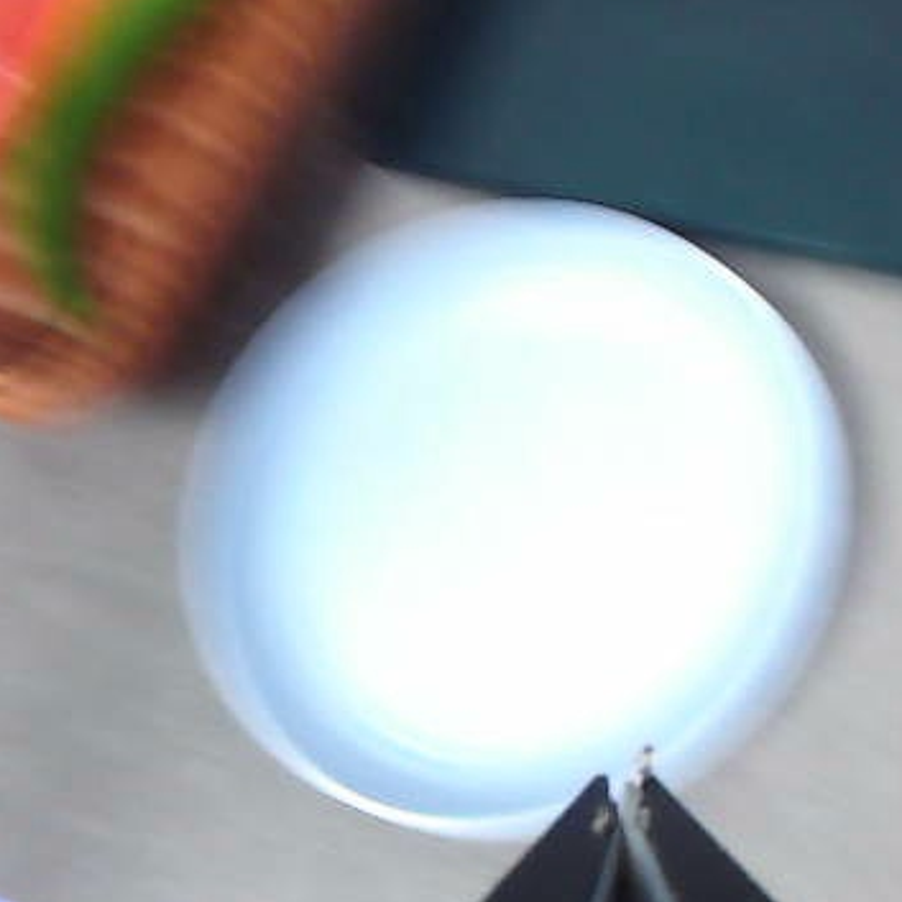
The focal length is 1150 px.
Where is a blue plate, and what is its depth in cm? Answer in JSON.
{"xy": [512, 499], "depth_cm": 37.5}
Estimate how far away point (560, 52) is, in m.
0.411
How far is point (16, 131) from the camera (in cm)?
42.9
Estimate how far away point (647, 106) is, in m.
0.397
